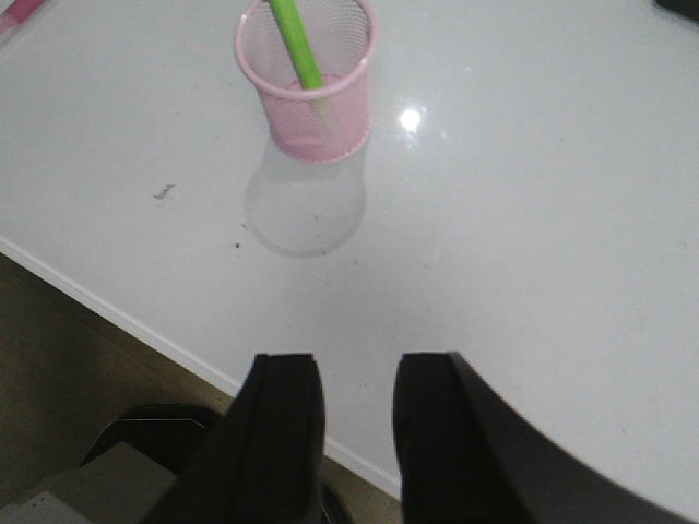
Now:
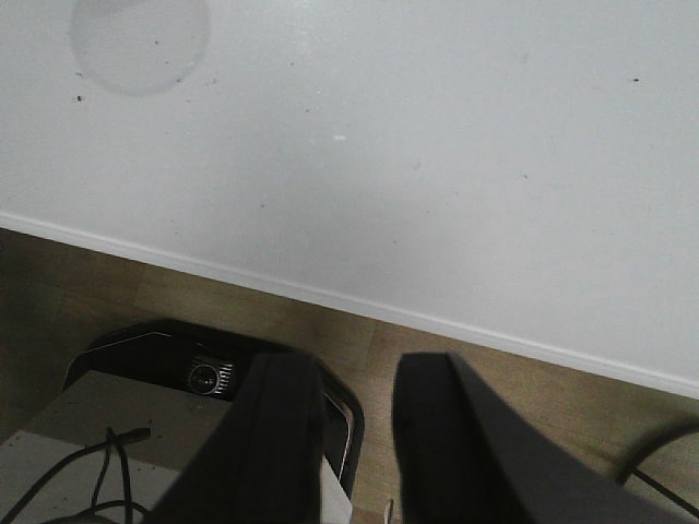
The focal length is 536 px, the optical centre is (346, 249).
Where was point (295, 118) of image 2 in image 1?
[416, 313]
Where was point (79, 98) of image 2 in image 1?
[237, 245]
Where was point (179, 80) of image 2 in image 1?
[325, 252]
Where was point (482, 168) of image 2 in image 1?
[582, 412]
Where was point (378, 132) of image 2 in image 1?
[489, 348]
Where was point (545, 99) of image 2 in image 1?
[655, 364]
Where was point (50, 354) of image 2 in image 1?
[88, 409]
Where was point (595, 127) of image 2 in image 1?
out of view
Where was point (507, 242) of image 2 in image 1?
hidden
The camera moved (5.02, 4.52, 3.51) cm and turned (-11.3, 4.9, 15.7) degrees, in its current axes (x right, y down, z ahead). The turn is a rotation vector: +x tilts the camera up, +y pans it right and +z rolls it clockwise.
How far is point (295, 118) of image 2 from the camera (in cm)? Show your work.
In image 1: (416, 313)
Lens distortion: small
With the camera's turn undone = (416, 313) rotated by (11.3, -4.9, -15.7) degrees = (370, 193)
Shift in x = 370 - 295 = 75 px
Pixels from centre = 370 - 346 = 24 px
Depth = (focal length · move right - pixels from centre · move ahead) / shift = (536 · 5.02 - 24 · 3.51) / 75 = (2690.72 - 84.24) / 75 = 2606.48 / 75 = 34.8 cm
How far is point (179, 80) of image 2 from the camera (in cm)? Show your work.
In image 1: (325, 252)
Lens distortion: small
With the camera's turn undone = (325, 252) rotated by (11.3, -4.9, -15.7) degrees = (265, 158)
Shift in x = 265 - 179 = 86 px
Pixels from centre = 265 - 346 = -81 px
Depth = (focal length · move right - pixels from centre · move ahead) / shift = (536 · 5.02 - (-81) · 3.51) / 86 = (2690.72 - (-284.31)) / 86 = 2975.03 / 86 = 34.6 cm
